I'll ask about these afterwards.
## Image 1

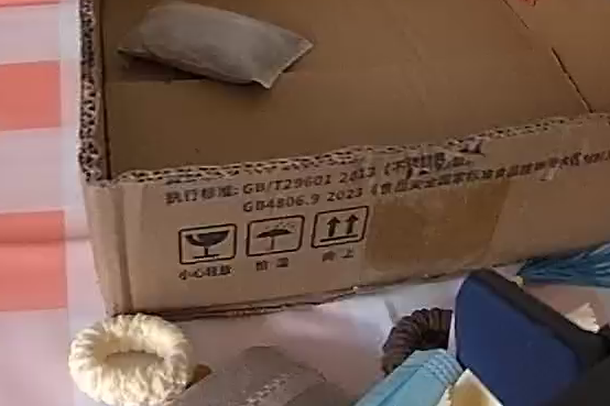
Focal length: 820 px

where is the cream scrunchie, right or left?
Left
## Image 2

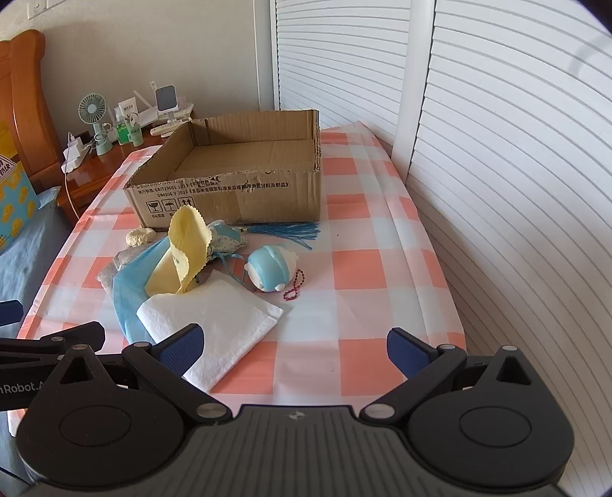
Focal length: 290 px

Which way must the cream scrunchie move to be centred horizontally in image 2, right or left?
Right
